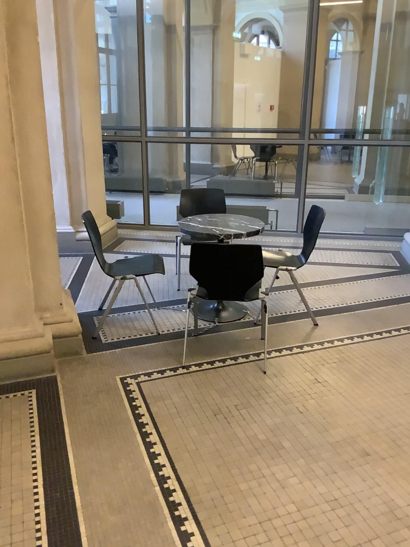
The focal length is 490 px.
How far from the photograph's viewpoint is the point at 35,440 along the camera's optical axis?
92.7 inches

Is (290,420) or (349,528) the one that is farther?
(290,420)

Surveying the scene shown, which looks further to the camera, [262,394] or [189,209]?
[189,209]

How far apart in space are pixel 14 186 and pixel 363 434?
224cm

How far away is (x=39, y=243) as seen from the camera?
2932 millimetres

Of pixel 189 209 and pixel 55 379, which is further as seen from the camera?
pixel 189 209

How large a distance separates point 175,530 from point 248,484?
14.8 inches

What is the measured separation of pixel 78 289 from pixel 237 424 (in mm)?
2291

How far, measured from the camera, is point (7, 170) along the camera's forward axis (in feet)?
8.60

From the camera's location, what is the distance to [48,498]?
2.01 meters

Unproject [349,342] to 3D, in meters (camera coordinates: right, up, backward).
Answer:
(0.99, -0.47, -3.35)

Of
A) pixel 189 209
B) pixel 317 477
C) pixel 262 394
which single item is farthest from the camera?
pixel 189 209

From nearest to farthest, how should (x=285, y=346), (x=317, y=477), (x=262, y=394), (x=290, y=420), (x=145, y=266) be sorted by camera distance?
(x=317, y=477) → (x=290, y=420) → (x=262, y=394) → (x=285, y=346) → (x=145, y=266)

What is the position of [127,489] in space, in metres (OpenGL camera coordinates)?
(-0.33, -0.90, -2.06)

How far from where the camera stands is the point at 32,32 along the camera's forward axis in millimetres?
2605

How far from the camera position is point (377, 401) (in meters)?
2.66

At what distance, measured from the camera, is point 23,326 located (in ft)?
9.52

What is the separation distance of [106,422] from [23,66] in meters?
1.92

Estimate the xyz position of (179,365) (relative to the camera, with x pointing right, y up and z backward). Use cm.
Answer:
(-15, -57, -302)

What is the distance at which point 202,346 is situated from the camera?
3.26 meters

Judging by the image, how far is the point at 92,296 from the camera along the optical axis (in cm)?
414

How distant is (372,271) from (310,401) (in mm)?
2437

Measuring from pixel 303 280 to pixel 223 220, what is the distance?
127 cm
